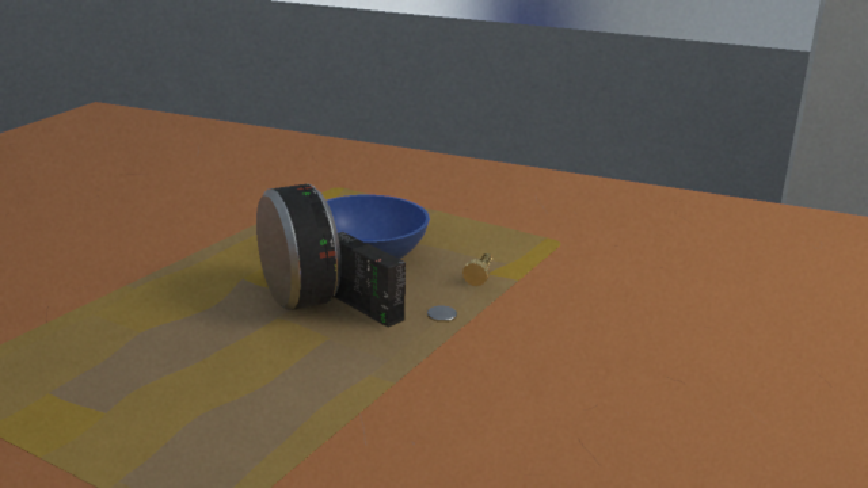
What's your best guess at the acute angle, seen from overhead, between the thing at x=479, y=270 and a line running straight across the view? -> 70°
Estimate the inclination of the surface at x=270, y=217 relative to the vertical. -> 0°
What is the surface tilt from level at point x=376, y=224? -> 49°
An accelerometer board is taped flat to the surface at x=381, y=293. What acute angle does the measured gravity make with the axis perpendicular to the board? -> 90°
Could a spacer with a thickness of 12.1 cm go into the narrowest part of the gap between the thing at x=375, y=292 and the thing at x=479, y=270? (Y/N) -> N
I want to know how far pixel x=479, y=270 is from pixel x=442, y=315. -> 5.7 cm
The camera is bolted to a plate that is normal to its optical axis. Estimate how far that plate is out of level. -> 66°
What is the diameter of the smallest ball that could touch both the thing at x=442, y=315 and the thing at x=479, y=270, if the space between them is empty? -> 4.2 cm
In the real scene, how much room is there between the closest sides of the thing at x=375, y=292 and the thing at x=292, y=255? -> 0.5 cm
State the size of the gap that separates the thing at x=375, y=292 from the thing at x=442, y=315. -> 1.7 cm
